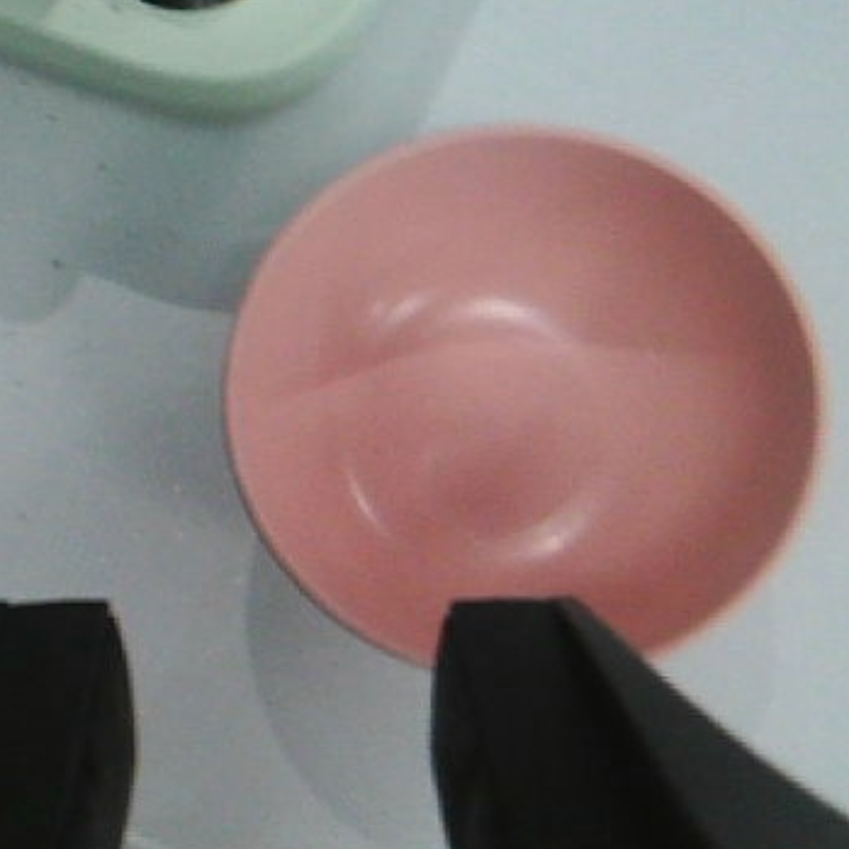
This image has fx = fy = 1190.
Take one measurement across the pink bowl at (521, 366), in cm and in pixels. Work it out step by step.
Physical size ~ 13.4 cm
Edge pixels: (226, 411), (816, 373)
Size in the image = sqrt((816 - 226)**2 + (411 - 373)**2) = 591 px
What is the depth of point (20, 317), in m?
0.346
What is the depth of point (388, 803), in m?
0.304
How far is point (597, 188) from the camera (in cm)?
29.8
